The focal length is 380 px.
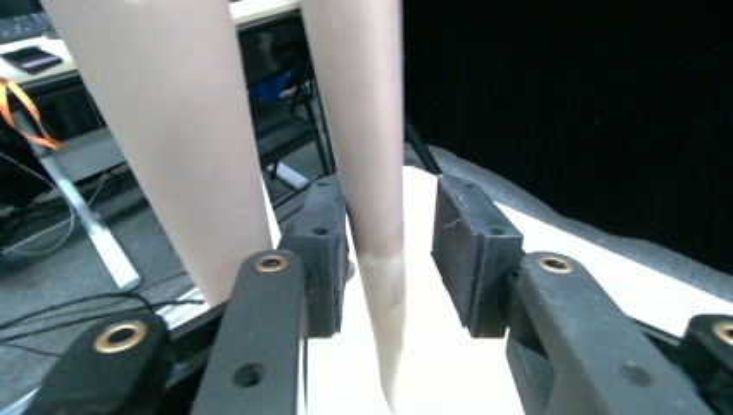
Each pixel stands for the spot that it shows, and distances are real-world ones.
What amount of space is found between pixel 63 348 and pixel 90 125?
81.6 cm

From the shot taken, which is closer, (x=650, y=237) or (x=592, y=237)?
(x=650, y=237)

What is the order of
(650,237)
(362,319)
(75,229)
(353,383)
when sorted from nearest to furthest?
(353,383), (362,319), (650,237), (75,229)

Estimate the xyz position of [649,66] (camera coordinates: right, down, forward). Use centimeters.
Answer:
(69.2, -34.6, 91.0)

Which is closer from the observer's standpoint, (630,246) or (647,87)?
(647,87)

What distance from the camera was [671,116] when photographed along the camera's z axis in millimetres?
933

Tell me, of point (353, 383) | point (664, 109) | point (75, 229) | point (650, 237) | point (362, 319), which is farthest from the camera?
point (75, 229)

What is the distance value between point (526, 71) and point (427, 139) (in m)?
0.536

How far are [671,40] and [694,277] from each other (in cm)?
68.4

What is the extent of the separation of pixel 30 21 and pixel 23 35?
9.6cm

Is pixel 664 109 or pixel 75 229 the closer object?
pixel 664 109

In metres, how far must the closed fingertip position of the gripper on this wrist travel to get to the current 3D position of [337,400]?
0.303

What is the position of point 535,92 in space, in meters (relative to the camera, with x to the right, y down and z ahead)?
(0.524, -0.358, 1.160)

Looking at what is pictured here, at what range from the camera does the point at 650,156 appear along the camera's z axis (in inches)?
39.97

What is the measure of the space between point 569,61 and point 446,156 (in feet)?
2.145

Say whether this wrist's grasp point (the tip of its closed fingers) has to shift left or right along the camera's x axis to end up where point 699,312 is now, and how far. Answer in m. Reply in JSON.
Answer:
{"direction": "right", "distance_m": 0.361}

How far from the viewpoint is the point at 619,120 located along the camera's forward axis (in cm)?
102.3

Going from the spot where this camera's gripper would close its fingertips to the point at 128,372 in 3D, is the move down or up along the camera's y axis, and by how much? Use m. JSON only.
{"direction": "down", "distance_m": 0.021}

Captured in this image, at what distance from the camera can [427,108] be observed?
1.520 meters

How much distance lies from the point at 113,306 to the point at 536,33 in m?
1.578

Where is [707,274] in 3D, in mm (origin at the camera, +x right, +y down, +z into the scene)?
(1002, 194, 1093)

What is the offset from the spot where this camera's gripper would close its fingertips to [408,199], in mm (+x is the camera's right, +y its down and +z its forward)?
(57, -15, 479)

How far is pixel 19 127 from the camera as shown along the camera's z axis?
736mm

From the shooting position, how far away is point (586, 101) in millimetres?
1062

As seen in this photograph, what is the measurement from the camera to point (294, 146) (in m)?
1.229

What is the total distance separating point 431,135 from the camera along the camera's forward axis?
5.215 feet

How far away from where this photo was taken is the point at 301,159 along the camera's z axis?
1.848 metres
